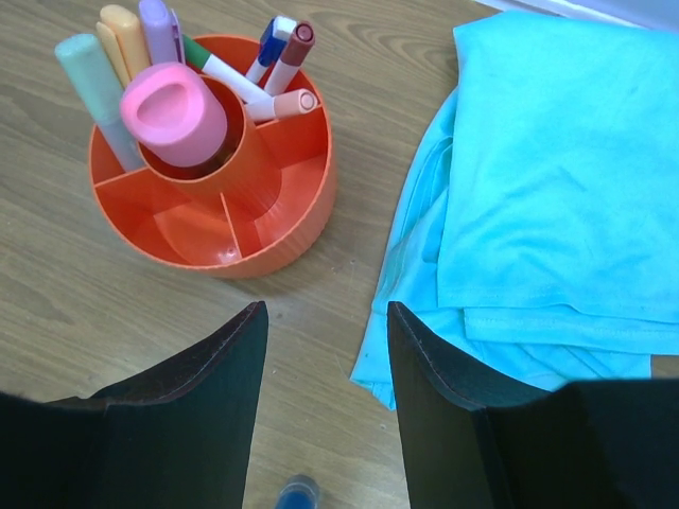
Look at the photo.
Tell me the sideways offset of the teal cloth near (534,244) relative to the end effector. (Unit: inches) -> right by 5.9 inches
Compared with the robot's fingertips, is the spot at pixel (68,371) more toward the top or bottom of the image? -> bottom
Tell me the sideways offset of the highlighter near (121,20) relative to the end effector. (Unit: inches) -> left by 4.3 inches
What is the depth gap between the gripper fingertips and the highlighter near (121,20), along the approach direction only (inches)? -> roughly 6.2 inches
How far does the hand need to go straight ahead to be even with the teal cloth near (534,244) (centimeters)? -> roughly 12.3 centimeters
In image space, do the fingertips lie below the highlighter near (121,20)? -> yes
